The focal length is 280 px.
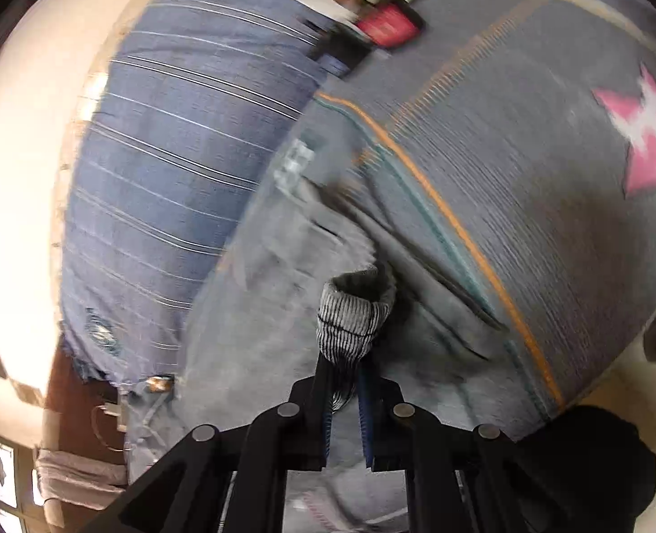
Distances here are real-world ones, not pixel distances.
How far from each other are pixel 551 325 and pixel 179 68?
584mm

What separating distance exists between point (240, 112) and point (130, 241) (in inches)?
14.59

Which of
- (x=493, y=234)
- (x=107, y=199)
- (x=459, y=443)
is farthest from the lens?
(x=107, y=199)

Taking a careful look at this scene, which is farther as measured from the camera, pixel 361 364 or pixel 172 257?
pixel 172 257

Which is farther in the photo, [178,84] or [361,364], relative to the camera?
[178,84]

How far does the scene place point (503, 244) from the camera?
4.04 inches

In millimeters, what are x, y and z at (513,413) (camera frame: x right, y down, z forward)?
(75, 59, 82)

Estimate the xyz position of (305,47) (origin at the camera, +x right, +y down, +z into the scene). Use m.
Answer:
(-0.040, -0.353, 0.341)

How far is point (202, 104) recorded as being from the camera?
0.381 metres

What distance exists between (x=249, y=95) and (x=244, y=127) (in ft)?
0.189

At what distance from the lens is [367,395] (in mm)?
85

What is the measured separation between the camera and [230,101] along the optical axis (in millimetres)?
381

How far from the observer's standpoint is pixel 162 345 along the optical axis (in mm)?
601

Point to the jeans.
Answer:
(277, 341)

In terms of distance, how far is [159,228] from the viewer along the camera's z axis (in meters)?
0.496

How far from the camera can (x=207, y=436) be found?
0.198 feet

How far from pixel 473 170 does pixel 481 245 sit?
41mm

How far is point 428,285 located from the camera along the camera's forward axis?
13.2 centimetres

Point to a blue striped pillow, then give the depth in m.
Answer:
(169, 158), 0.428 m
